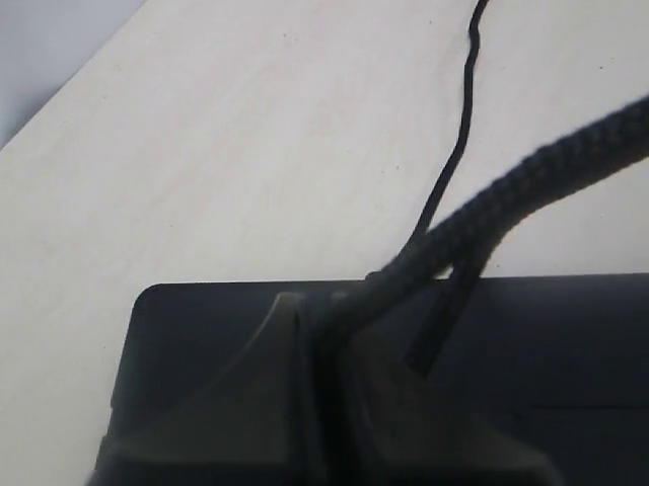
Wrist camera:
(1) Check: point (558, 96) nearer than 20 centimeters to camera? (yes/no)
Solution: no
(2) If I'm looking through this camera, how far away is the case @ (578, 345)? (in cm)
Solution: 22.3 centimeters
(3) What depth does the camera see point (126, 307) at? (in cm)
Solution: 33.5 centimeters
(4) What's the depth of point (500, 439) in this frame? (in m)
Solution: 0.060 meters
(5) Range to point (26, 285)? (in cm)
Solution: 35.7 centimeters
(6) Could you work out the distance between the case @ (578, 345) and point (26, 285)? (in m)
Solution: 0.349 meters
